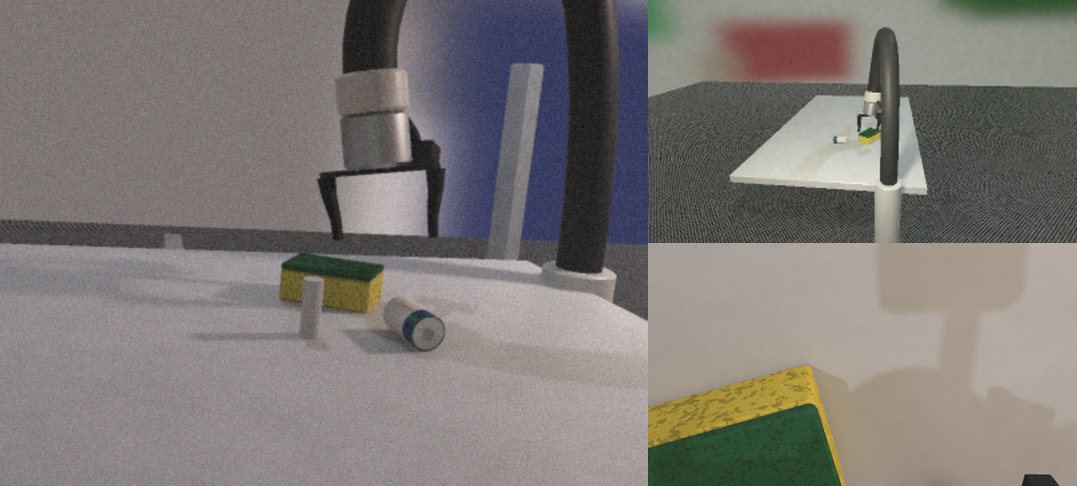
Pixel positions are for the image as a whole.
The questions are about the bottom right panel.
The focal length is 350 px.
Q: Which one is more distant from the lens: the spot at (937,399) or the sponge located at (745,436)?
A: It's the spot at (937,399).
Q: Has the spot at (860,255) got more than 3 inches of space between it and the camera? (Y/N)
A: Y
Q: Tell me the distance from the viewpoint to the spot at (760,302). Give it in inches.
A: Maybe 5 inches.
